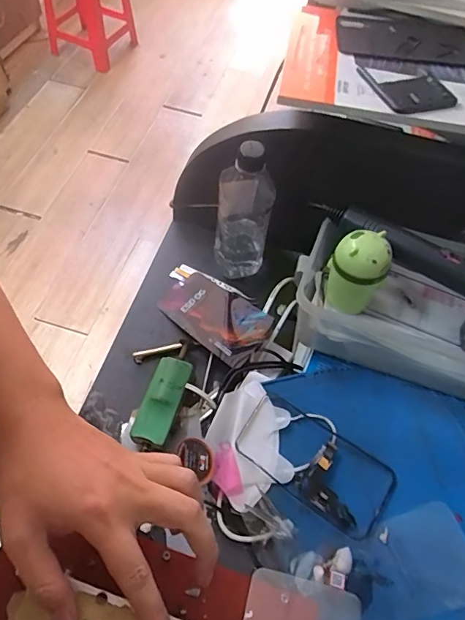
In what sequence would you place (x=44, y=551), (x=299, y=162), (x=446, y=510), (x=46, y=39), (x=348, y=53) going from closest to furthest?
(x=44, y=551) < (x=446, y=510) < (x=348, y=53) < (x=299, y=162) < (x=46, y=39)

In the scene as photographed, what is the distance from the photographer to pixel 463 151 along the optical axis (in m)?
0.474

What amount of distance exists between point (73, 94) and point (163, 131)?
0.493 m

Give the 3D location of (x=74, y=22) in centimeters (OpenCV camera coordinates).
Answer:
(-86.1, -156.3, 239.2)

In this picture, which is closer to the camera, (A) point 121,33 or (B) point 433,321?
(B) point 433,321

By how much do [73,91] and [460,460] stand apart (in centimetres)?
224.1

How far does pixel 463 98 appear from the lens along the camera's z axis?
0.454 metres

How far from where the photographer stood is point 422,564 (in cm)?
38.3

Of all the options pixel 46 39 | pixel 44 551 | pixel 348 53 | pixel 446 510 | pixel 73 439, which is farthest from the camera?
pixel 46 39

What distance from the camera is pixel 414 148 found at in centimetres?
48.3

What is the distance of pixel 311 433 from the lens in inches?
17.92

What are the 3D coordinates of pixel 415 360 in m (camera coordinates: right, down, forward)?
(0.187, 0.052, 0.460)

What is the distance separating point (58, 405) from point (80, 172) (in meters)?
1.706

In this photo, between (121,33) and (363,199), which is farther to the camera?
(121,33)

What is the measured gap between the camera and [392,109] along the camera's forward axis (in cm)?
43.7

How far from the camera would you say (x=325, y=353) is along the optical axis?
489 millimetres

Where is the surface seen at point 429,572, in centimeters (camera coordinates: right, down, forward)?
(16.6, 22.2, 38.0)

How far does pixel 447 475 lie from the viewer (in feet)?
1.340

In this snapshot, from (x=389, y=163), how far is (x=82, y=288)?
1.244m

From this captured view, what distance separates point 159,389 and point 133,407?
4.7cm

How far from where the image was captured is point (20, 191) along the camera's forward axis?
1.732 meters

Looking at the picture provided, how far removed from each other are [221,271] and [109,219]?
1203mm

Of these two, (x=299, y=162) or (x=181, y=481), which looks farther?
(x=299, y=162)
